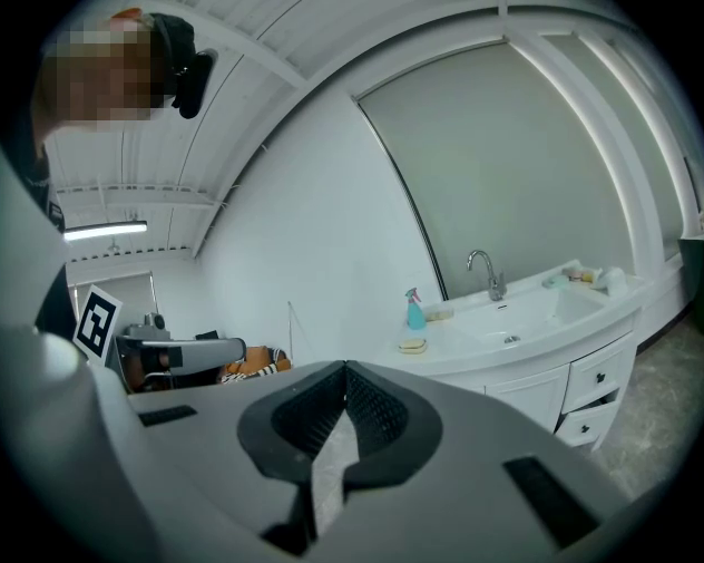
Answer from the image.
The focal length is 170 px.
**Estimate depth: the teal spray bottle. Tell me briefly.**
0.77 metres from the camera.

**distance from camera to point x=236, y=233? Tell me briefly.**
About 1.79 metres from the camera.

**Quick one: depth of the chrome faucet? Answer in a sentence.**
It's roughly 0.63 metres from the lens.

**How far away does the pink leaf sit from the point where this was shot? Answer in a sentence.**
No pink leaf in view, so I can't say.

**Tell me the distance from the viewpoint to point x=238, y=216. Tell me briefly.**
Estimated at 1.73 metres.

